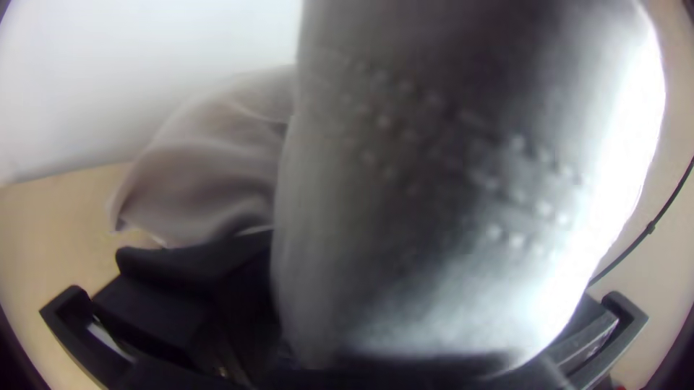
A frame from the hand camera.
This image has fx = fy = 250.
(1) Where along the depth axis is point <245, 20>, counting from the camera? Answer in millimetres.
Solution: Depth: 314 mm.
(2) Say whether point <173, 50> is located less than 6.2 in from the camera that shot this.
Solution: no
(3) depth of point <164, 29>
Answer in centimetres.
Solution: 27 cm.
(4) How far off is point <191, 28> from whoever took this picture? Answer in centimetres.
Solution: 29 cm or so.
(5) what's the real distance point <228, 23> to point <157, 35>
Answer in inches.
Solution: Somewhere around 5 in.
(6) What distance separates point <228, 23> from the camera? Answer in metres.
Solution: I'd estimate 0.31 m.
